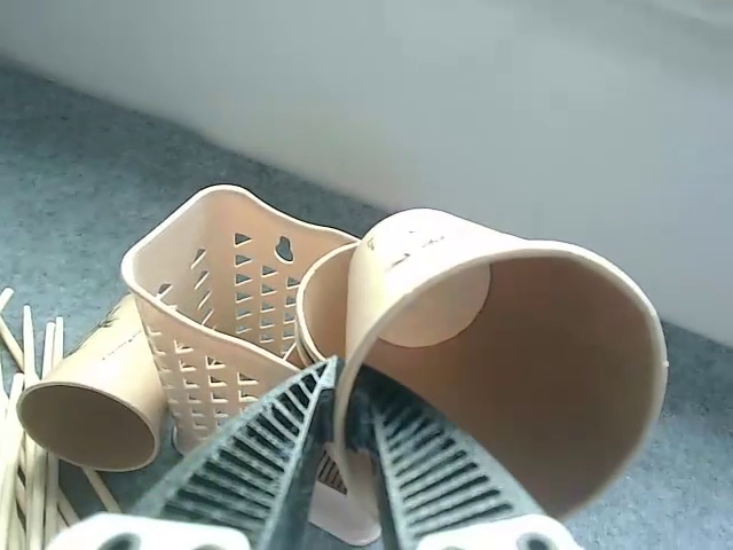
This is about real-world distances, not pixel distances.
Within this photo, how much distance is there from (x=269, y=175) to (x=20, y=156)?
8.57 inches

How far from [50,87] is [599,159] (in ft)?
1.764

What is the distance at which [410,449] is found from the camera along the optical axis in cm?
9.7

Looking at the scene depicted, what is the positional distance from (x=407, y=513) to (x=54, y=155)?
1.675 ft

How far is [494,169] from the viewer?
1.437 feet

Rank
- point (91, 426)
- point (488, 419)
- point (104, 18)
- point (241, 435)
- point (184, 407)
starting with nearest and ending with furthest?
point (241, 435) < point (488, 419) < point (184, 407) < point (91, 426) < point (104, 18)

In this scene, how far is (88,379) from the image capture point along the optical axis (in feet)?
0.837

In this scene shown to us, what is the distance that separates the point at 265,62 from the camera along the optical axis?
1.482 feet

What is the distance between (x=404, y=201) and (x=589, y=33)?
20.9 centimetres

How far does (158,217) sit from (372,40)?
230 millimetres

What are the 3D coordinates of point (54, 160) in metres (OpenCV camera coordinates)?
(-0.291, -0.103, 0.464)

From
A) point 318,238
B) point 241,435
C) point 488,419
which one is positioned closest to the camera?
point 241,435

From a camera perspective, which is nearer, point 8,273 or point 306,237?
point 306,237

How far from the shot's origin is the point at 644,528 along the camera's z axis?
1.107ft

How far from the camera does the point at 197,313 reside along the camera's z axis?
0.279m

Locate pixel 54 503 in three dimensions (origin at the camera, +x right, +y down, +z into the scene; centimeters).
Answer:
(-17.5, 12.2, 27.7)

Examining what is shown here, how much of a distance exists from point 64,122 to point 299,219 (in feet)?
0.830

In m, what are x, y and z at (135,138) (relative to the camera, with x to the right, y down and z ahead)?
(-0.238, -0.135, 0.506)

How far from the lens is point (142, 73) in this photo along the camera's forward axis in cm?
50.9

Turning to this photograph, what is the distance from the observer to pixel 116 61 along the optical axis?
511mm

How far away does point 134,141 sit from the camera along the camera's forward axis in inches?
19.79

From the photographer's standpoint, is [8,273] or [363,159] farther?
[363,159]
